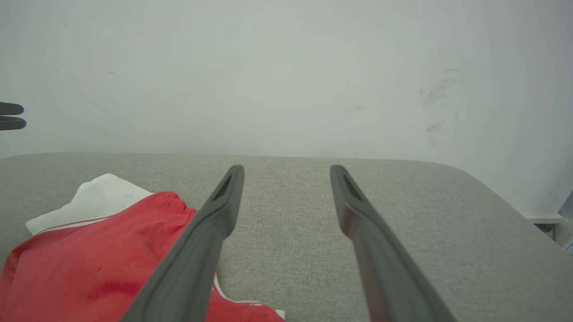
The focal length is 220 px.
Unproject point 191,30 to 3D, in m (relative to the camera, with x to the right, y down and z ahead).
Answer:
(-0.220, -0.302, 0.504)

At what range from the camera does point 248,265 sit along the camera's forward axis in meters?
0.22

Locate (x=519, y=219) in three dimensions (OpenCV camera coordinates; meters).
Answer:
(0.337, 0.087, 0.294)

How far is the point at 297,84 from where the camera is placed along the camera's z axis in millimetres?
542

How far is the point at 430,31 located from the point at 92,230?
687 mm

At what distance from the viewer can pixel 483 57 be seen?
19.29 inches

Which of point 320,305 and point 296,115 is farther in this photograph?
point 296,115

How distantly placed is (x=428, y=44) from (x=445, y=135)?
0.24 metres

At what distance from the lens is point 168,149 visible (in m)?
0.64

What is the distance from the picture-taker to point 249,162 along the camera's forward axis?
0.43m

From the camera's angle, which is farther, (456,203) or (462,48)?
(462,48)

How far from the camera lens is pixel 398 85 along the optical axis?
52.9cm

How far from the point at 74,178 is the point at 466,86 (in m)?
0.86

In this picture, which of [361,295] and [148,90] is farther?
[148,90]

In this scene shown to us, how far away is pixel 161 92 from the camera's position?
569mm

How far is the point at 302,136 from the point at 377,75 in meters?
0.24

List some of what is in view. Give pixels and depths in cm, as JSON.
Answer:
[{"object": "garment", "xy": [89, 250], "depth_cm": 17.9}, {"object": "grey cushion", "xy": [402, 223], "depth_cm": 27.4}]

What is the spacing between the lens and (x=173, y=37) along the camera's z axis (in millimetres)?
512
